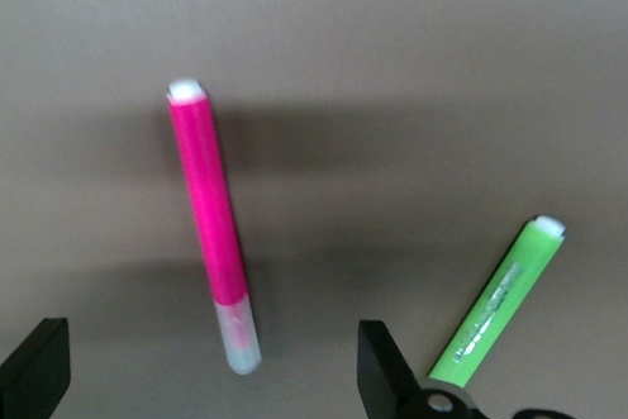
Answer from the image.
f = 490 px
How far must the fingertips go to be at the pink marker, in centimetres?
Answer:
5.2 centimetres
